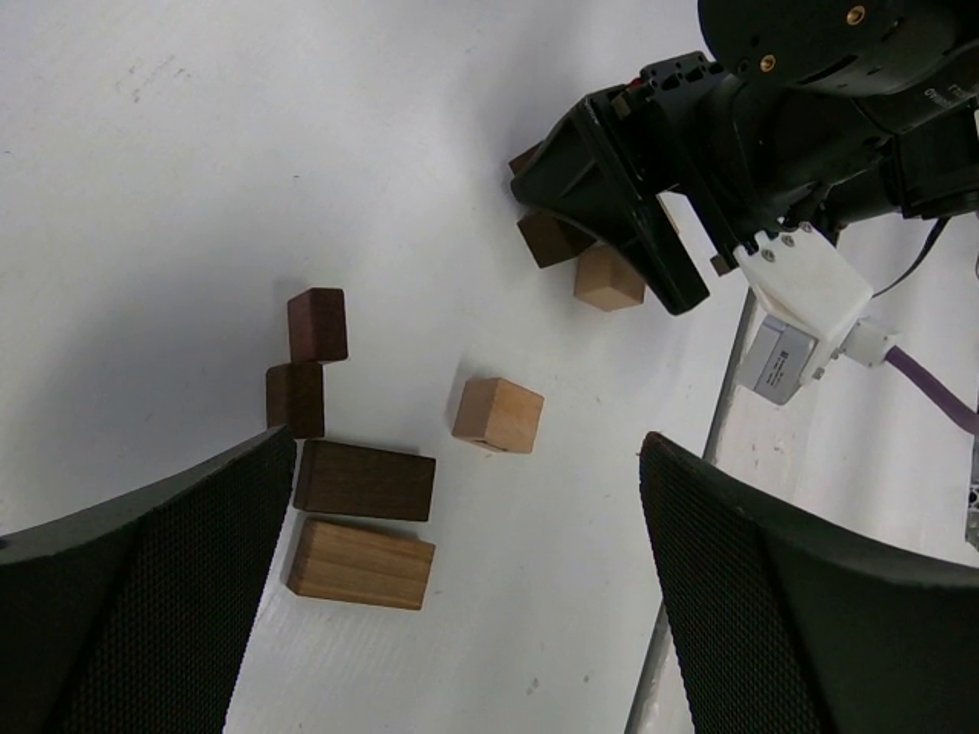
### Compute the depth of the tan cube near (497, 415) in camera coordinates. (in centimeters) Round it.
28

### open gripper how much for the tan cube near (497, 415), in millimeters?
41

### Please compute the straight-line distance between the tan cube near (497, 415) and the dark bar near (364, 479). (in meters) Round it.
0.07

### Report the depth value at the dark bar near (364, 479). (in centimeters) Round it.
26

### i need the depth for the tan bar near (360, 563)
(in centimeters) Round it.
25

